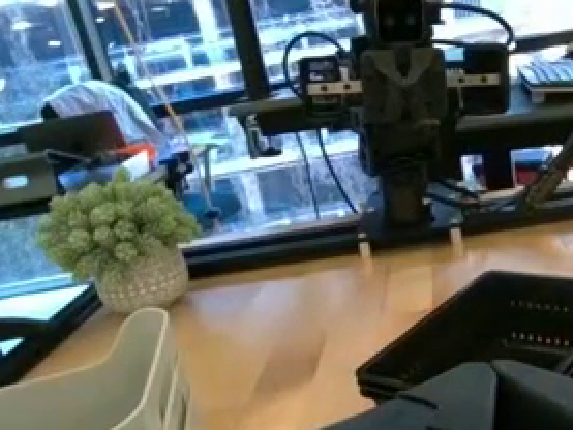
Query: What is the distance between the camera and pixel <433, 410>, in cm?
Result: The camera is 7.4 cm from pixel <433, 410>.
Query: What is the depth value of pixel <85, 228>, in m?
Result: Somewhere near 0.682 m.
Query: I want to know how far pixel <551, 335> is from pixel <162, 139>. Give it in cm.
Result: The distance is about 200.3 cm.
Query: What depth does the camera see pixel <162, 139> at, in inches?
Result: It's about 92.2 in away.
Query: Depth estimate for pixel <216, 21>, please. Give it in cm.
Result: Roughly 270.4 cm.
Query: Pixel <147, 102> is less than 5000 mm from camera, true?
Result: Yes.
